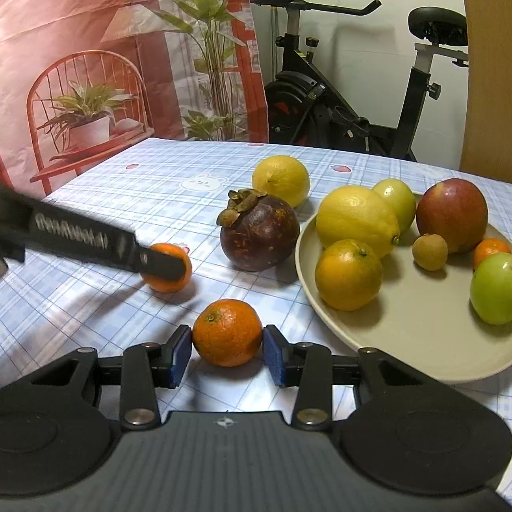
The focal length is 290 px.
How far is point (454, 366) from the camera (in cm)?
12.1
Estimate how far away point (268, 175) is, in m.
0.255
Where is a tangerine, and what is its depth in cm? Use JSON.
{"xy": [227, 333], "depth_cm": 13.0}
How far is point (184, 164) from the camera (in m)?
0.450
